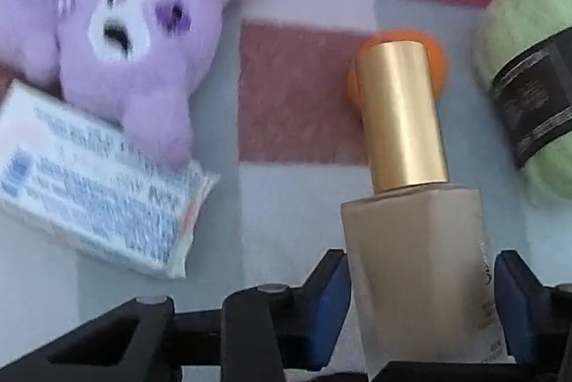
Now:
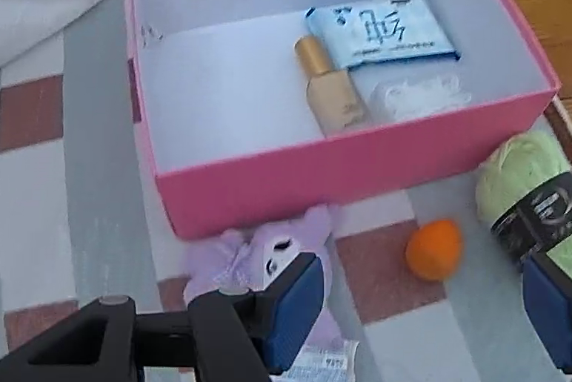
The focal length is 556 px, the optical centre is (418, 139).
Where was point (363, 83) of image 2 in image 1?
out of view
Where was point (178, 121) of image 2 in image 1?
out of view
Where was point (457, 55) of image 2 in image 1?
out of view
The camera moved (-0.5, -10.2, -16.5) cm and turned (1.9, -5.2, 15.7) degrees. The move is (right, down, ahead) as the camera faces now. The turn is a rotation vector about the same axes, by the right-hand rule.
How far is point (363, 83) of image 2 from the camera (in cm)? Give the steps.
Match in image 1: out of view, so can't triangulate
Depth ≈ 48.2 cm
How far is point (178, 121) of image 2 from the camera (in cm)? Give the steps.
Match in image 1: out of view, so can't triangulate
Depth ≈ 42.6 cm
